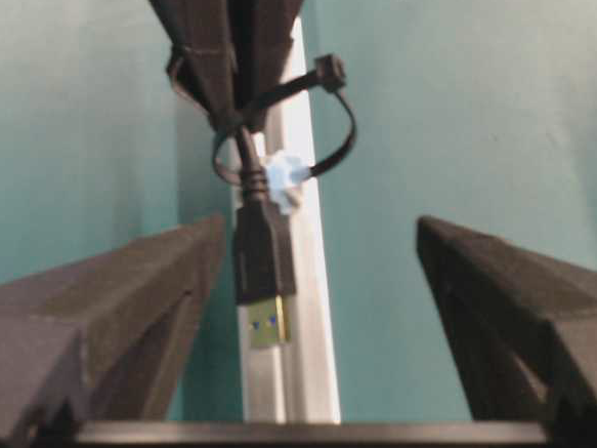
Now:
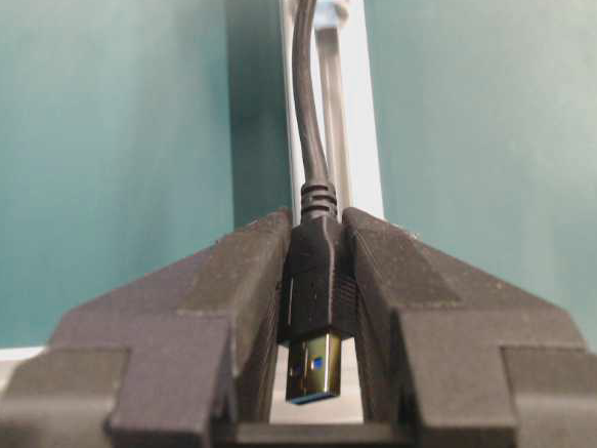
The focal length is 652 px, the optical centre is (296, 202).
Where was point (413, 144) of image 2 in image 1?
[377, 328]
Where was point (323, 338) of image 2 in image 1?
moved
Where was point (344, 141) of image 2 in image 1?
[299, 348]
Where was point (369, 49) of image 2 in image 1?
[328, 225]
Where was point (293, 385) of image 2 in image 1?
on the gripper
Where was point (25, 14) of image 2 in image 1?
out of view
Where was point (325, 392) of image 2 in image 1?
moved
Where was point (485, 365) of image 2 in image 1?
out of view
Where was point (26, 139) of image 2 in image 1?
out of view
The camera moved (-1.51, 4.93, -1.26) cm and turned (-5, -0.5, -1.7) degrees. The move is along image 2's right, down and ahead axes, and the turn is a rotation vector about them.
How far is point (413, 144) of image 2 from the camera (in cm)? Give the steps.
Same point in image 1: (377, 328)
Lens distortion: small
With the camera's turn undone = (377, 328) rotated by (5, 0.5, 1.7) degrees = (379, 272)
Parallax in y = 272 - 144 = 128 px
Pixels from centre = 272 - 202 = 70 px
Depth = (focal length * move down - pixels from centre * move ahead) / parallax = (652 * 4.93 - 70 * (-1.26)) / 128 = (3214.36 - (-88.2)) / 128 = 3302.56 / 128 = 25.8 cm
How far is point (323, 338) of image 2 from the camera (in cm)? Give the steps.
Same point in image 1: it moved, so can't triangulate
Depth by eye: about 13.4 cm
